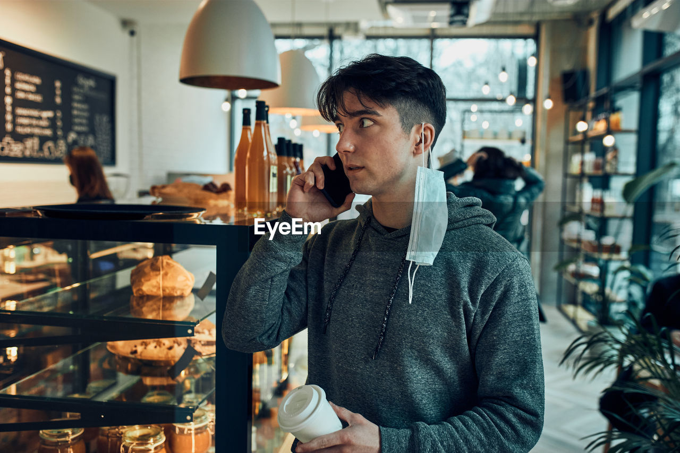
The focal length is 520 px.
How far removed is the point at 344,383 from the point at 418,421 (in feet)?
0.52

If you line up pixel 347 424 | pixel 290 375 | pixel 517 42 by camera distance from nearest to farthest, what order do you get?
pixel 347 424 → pixel 290 375 → pixel 517 42

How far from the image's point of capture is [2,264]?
3.77 feet

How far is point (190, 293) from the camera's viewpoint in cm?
118

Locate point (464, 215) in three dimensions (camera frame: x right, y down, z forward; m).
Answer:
(0.24, -0.02, 0.98)

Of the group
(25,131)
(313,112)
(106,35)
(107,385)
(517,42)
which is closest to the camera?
(107,385)

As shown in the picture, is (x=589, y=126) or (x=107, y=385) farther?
(x=589, y=126)

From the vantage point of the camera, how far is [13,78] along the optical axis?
4.00 m

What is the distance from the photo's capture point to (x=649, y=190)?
4.44 metres

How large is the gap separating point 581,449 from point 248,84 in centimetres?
253

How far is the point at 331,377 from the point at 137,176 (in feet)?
17.2

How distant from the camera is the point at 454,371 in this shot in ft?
3.14

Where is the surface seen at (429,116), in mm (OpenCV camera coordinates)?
(171, -211, 991)

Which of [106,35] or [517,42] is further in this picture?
[517,42]

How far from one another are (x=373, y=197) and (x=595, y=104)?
17.8 ft

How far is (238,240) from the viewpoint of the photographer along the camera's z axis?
1.03 meters

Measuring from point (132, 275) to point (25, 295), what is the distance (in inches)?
9.3

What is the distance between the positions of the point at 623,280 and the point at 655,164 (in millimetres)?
1548

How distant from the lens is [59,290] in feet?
3.92

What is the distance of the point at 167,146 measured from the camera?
19.8ft

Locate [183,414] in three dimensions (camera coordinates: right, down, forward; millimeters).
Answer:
(-341, 410, 1127)

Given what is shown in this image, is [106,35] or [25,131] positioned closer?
[25,131]

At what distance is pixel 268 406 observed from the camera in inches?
51.3
